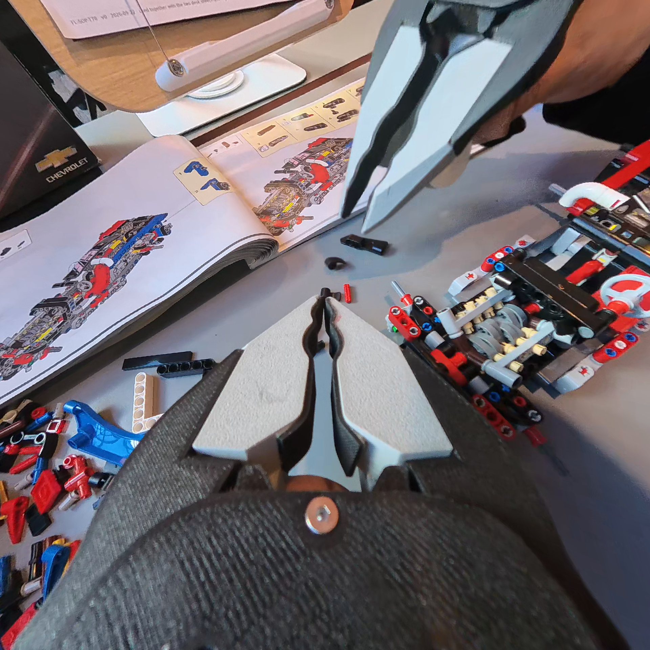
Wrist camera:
More than 50 cm between the camera and the surface at (236,215)? (yes/no) -> No
Tell me the distance between the camera and the open instruction booklet at (141,228). Reply in plain English. -> Close to 23.3 cm.
i need the depth for the surface at (241,530)
Reply in plain English. -> Maybe 4.8 cm.
Compute the depth of the black box at (35,141) in camera coordinates. Reply in plain English. -> Around 27.3 cm.
what is distance of the surface at (176,143) to the camera
Reply in plain English. -> Its depth is about 27.4 cm.
What distance separates the surface at (347,606) from the camera? Reply in plain English. -> Estimated at 4.0 cm.
between the surface at (613,218) and the surface at (153,299) which is further from camera
Reply in plain English. -> I'd go with the surface at (153,299).
Tell me how far into the scene the surface at (177,1) sits, measured from the camera. Reply in plain English. -> The surface at (177,1) sits about 23.9 cm away.
